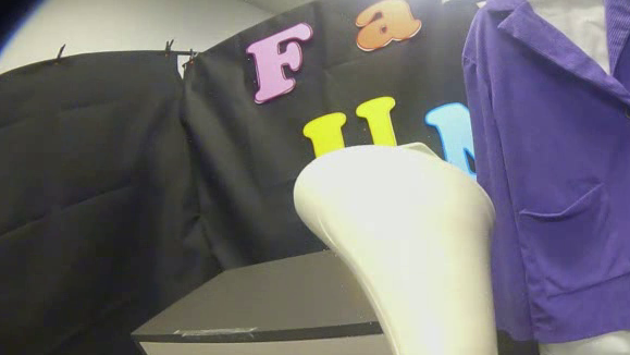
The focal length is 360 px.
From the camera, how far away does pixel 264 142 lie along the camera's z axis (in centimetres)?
123.6

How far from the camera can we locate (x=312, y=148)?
1.189 m

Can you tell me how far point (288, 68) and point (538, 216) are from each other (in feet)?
3.495

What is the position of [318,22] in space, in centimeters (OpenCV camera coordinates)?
(-4.9, -65.2, 120.9)

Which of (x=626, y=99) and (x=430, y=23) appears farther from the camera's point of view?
(x=430, y=23)

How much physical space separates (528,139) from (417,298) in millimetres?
393

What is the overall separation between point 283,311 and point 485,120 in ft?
1.263

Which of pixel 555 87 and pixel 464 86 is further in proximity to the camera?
pixel 464 86

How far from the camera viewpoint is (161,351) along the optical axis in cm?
47.3

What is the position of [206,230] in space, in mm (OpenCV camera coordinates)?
(-405, 189, 1257)

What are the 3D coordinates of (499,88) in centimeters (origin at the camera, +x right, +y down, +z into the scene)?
(23.1, -15.0, 42.6)

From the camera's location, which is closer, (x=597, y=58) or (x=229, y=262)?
(x=597, y=58)

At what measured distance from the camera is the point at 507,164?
0.417m

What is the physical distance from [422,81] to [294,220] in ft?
2.121

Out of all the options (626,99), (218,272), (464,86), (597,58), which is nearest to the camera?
(626,99)

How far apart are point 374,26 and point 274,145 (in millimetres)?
562

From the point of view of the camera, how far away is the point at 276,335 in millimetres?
348

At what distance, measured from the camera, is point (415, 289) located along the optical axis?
0.110m

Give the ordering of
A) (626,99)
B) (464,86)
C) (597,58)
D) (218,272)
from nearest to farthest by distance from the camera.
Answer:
(626,99) < (597,58) < (464,86) < (218,272)

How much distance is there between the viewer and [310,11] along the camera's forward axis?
1221 millimetres

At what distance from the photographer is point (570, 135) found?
14.64 inches

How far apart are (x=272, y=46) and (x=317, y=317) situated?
3.885 feet

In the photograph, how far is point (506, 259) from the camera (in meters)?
0.423
